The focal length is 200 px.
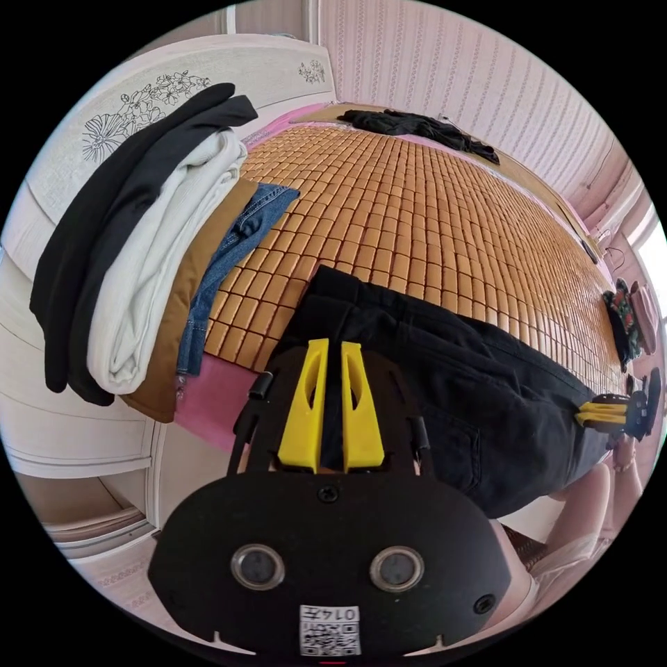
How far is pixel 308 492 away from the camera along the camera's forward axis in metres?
0.046

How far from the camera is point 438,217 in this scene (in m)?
0.377

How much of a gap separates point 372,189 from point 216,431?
598mm

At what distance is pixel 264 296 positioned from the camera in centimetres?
29.2

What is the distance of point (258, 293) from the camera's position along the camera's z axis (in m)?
0.293

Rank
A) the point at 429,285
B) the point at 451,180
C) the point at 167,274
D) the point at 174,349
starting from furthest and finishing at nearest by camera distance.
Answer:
the point at 451,180, the point at 429,285, the point at 174,349, the point at 167,274

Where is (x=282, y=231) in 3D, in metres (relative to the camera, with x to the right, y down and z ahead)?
(-0.106, -0.208, 0.337)

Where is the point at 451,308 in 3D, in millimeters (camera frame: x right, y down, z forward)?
(186, -50, 286)

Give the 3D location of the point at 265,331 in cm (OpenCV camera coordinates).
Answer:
(-10.4, -1.1, 27.5)

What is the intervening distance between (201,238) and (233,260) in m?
0.061

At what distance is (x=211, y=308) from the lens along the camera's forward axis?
280 mm

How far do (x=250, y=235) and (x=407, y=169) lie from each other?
547 mm

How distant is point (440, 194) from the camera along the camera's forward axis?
41.2 cm

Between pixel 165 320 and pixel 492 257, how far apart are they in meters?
0.628

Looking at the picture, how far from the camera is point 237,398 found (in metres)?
0.251

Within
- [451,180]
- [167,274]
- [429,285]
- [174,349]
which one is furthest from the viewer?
[451,180]

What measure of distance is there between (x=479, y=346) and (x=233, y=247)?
415 millimetres

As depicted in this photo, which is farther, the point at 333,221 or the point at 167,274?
the point at 333,221

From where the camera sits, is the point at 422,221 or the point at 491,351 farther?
the point at 422,221

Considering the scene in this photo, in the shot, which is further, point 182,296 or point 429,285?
point 429,285

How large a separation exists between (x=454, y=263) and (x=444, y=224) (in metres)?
0.128

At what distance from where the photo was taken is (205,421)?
247 mm

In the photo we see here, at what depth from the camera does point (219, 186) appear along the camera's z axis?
18.8 centimetres
